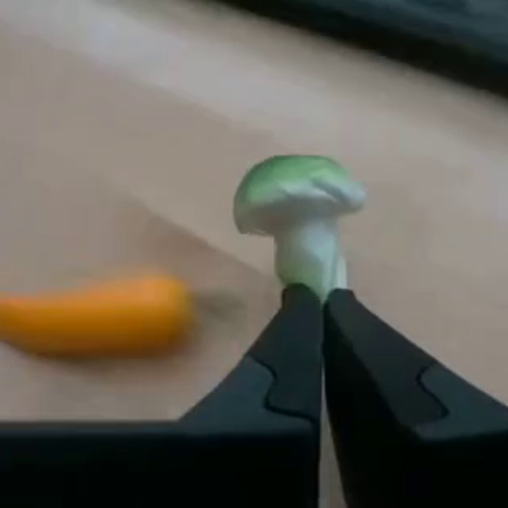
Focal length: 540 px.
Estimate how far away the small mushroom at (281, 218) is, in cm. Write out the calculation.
Physical span ≈ 2.3 cm
Edges: (235, 208), (335, 230)
Apparent span = √((335 − 235)² + (230 − 208)²) = 102 px
Distance from the camera = focal length × physical span ÷ apparent span = 540 × 2.3 ÷ 102 = 12.2 cm
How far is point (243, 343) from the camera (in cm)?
13.2
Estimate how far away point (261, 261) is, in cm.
15.0
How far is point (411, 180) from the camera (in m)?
0.172
